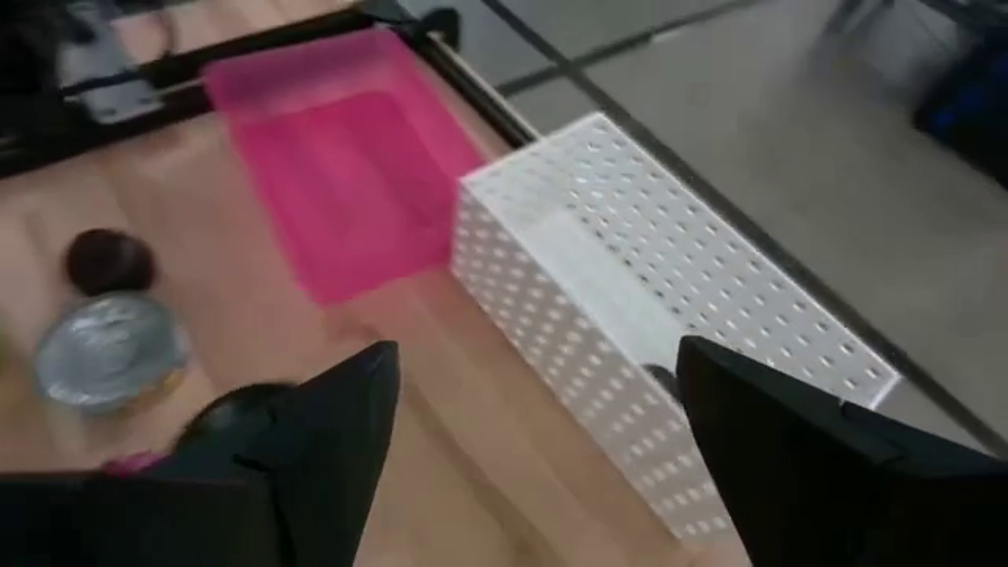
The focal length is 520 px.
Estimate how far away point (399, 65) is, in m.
0.533
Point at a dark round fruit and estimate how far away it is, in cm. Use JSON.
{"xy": [111, 259], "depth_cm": 36.8}
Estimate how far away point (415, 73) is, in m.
0.507
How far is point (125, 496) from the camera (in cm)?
3.8
